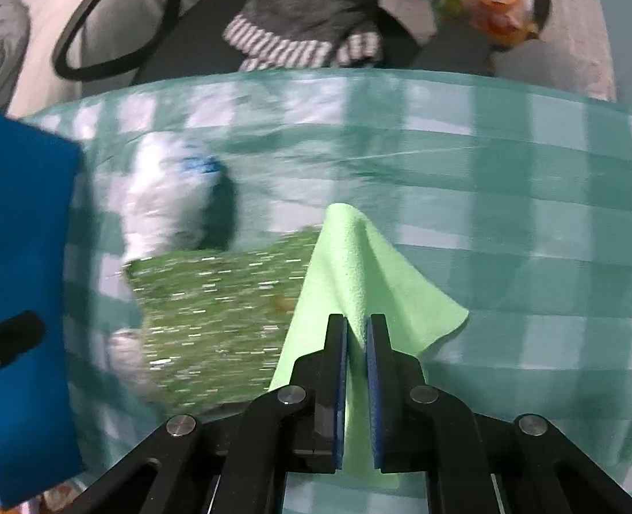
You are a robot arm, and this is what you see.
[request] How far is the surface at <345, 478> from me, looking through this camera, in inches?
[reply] 7.1 in
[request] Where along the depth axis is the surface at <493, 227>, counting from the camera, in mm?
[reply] 163 mm
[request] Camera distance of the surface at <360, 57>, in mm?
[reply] 376 mm
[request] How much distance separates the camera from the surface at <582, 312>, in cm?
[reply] 14.7 cm
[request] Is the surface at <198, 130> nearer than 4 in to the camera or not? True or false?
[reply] false
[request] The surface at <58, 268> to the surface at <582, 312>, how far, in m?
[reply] 0.367 m
